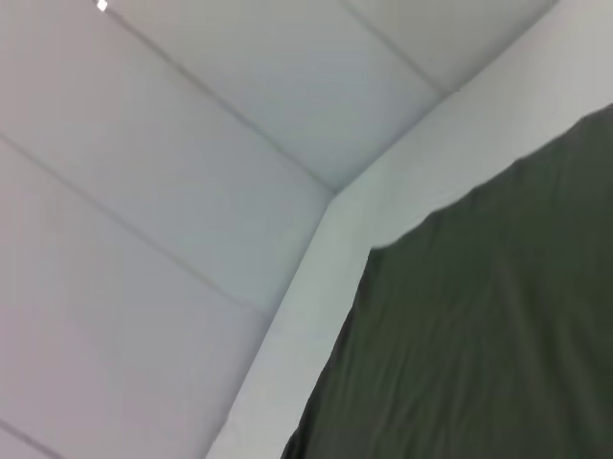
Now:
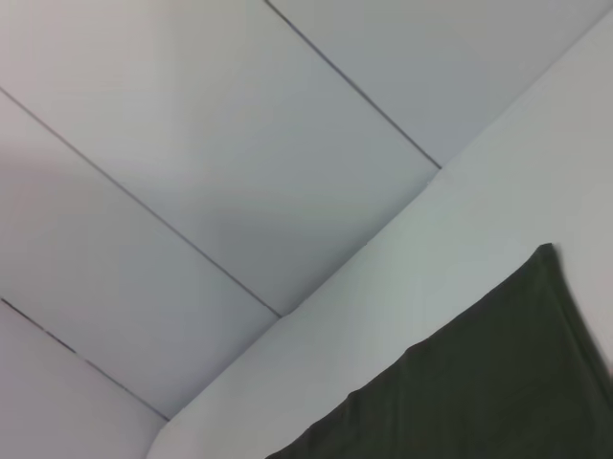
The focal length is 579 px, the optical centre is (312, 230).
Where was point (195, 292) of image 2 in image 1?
[361, 74]
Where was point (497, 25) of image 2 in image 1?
out of view
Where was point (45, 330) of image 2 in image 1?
[230, 110]
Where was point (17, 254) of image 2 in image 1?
[202, 39]
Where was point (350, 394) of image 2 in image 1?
[511, 161]
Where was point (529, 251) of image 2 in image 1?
out of view
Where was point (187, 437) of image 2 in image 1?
[354, 205]
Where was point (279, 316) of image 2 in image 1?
[443, 95]
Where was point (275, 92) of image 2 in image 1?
out of view
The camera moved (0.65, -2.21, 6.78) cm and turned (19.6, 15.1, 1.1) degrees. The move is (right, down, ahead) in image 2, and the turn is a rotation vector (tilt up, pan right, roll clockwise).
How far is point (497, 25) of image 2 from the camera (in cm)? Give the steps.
In image 1: out of view, so can't triangulate
Depth ≈ 81.7 cm
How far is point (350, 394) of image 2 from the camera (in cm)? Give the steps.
In image 1: (511, 161)
Lens distortion: small
Corrected for the turn = (511, 161) rotated by (-19.6, -15.1, -1.1) degrees = (352, 359)
Disparity in y = 359 − 394 = -35 px
Pixels from centre = 359 − 230 = 129 px
Depth = (focal length × move down − pixels from centre × move ahead) ÷ disparity = (579 × (-2.21) − 129 × 6.78) ÷ (-35) = (-1279.59 − 874.62) ÷ (-35) = -2154.21 ÷ (-35) = 61.5 cm
